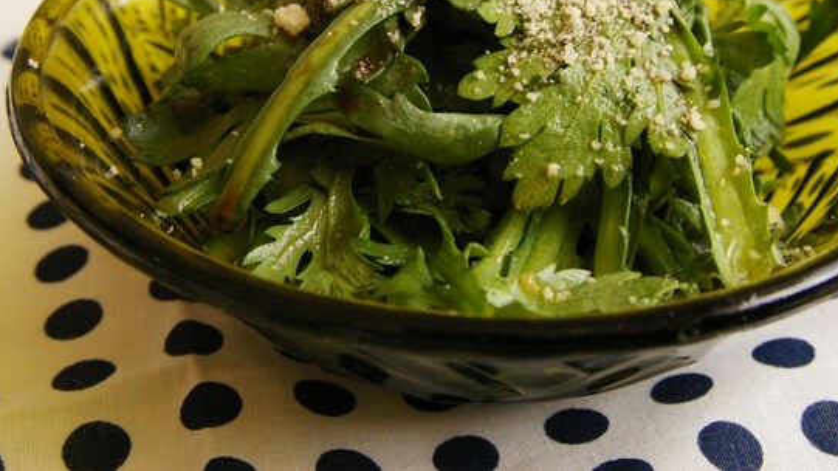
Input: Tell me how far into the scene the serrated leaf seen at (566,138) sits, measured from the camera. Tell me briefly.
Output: 0.259 meters.
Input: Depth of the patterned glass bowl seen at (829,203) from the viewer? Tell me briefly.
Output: 0.283 meters from the camera.
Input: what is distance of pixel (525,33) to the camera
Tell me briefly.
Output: Pixel (525,33) sits about 0.265 meters away.
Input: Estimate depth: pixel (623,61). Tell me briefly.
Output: Close to 0.267 meters.
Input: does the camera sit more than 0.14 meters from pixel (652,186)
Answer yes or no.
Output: Yes.
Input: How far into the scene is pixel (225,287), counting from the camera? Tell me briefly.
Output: 0.232 meters.
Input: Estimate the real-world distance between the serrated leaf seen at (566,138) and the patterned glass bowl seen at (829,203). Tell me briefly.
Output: Approximately 0.053 meters.
